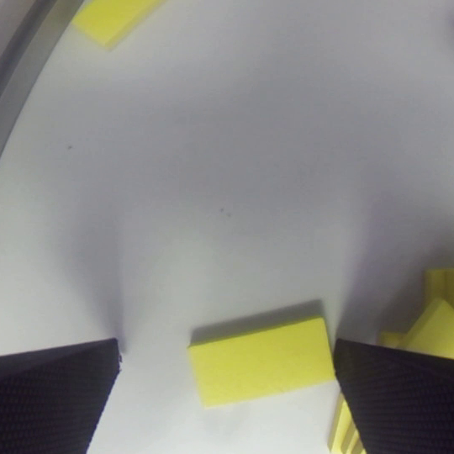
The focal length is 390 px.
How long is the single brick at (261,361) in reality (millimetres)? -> approx. 42 millimetres
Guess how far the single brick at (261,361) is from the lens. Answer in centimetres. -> approx. 11.2 centimetres
